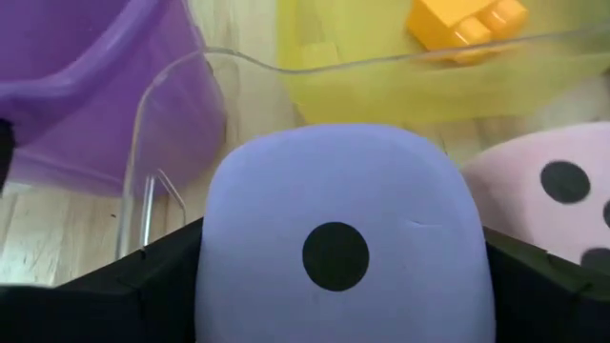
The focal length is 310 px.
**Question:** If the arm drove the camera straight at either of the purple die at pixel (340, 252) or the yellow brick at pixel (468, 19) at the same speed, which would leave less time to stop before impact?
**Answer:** the purple die

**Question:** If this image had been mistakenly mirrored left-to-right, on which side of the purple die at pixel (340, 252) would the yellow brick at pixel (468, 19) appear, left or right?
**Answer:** left

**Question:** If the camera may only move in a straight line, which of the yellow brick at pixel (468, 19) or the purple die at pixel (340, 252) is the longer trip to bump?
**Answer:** the yellow brick

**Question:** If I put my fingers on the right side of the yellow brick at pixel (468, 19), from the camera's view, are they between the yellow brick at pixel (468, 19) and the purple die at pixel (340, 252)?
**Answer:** no

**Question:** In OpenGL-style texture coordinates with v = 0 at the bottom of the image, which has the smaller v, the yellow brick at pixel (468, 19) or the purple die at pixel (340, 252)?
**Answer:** the purple die

